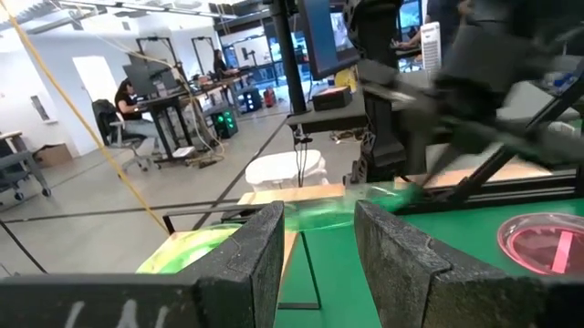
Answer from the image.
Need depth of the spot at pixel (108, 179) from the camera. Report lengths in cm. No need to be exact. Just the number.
413

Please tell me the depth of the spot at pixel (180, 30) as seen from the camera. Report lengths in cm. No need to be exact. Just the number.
504

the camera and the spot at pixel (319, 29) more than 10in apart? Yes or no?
Yes

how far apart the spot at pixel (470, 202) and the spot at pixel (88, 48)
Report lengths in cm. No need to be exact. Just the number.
621

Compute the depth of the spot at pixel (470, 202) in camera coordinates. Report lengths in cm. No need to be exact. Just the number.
57

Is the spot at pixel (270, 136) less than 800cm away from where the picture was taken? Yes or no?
Yes

